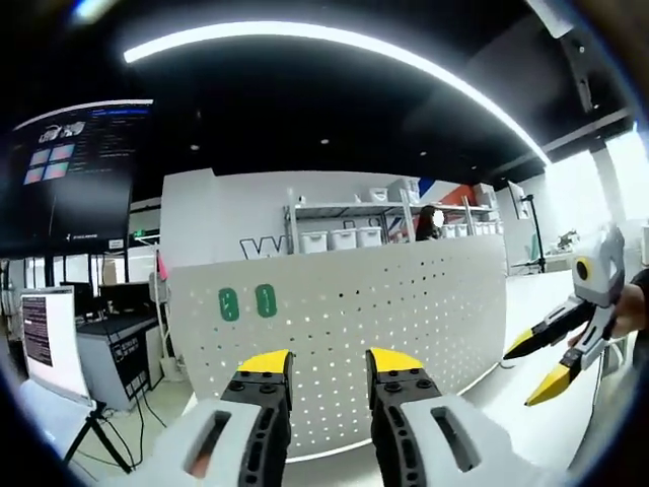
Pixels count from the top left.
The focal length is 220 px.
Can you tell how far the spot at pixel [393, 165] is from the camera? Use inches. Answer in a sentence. The spot at pixel [393, 165] sits 128.9 in from the camera.
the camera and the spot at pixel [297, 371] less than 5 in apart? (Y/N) N
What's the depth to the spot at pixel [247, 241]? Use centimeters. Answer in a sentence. The spot at pixel [247, 241] has a depth from the camera of 266.3 cm.
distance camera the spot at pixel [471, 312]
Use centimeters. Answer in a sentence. The spot at pixel [471, 312] has a depth from the camera of 36.6 cm.
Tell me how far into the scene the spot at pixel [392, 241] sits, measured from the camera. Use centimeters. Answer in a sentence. Along the camera's viewing axis, the spot at pixel [392, 241] is 310.8 cm out.
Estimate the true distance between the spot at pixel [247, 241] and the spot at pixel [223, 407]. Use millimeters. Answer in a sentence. The spot at pixel [247, 241] and the spot at pixel [223, 407] sit about 2798 mm from each other.
